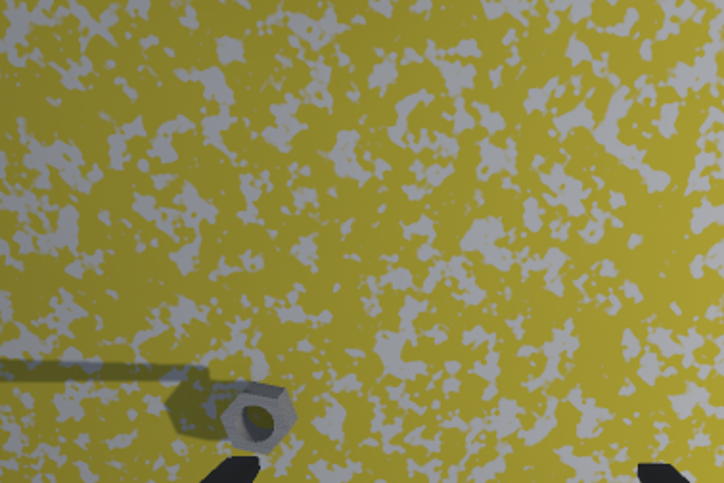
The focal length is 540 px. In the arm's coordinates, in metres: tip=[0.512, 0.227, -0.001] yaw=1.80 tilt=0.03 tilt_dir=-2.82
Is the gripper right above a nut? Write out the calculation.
Nut: at (251, 432)
Spot straight below the gripper: (448, 381)
Error right in the image ≈ -0.064 m
Error up in the image ≈ -0.017 m
Image right, in the arm's axes = (cos(yaw), sin(yaw)) = (cos(1.80), sin(1.80)) = (-0.227, 0.974)
Image up, in the arm's axes = (-sin(yaw), cos(yaw)) = (-0.974, -0.227)
Move = error right * image right + error up * image up = -0.064 * (-0.227, 0.974) + (-0.017) * (-0.974, -0.227) = (0.031, -0.058) m
New position = tip + move = (0.512, 0.227) + (0.031, -0.058) = (0.543, 0.169) m
Distance to move = sqrt(0.031^2 + (-0.058)^2) = 0.066 m
Lined up (within 0.02 m)? 0.066 >= 0.02, so no
